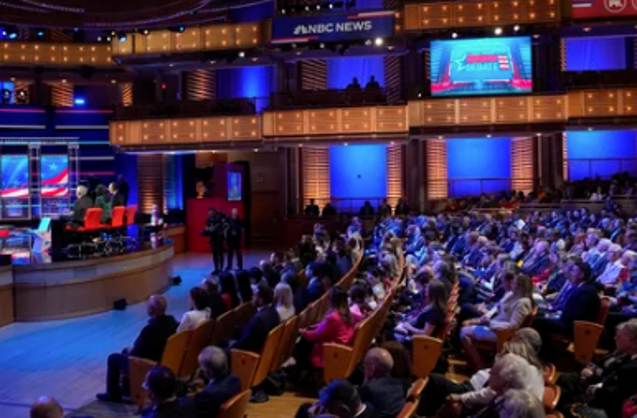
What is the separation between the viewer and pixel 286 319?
605cm

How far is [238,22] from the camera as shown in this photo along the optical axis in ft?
65.2

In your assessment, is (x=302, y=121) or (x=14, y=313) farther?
(x=302, y=121)

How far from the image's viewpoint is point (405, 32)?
18.3 metres

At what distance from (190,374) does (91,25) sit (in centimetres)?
782

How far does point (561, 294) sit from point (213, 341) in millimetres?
3676

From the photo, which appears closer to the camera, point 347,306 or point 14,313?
point 347,306

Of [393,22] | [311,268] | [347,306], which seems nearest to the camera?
[347,306]

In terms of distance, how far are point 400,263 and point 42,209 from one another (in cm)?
1231

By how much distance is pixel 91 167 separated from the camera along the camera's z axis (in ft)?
70.9

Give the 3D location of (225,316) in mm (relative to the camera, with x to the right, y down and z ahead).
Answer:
(-837, 952, 6336)

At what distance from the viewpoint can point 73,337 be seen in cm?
809

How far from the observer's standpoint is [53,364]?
268 inches

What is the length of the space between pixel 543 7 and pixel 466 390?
50.8 ft

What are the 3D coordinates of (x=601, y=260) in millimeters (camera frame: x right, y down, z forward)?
(3481, 623, 9339)

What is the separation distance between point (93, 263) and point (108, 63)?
1312 centimetres

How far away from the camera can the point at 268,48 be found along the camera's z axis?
19205mm

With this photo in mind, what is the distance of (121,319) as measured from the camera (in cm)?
931

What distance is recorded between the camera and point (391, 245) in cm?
1161

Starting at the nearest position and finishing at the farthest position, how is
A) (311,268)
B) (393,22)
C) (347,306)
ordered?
(347,306), (311,268), (393,22)

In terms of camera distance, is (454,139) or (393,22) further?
(454,139)

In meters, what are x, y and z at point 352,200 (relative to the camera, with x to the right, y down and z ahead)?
(0.99, -0.26, 21.92)

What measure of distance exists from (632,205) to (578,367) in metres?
10.9
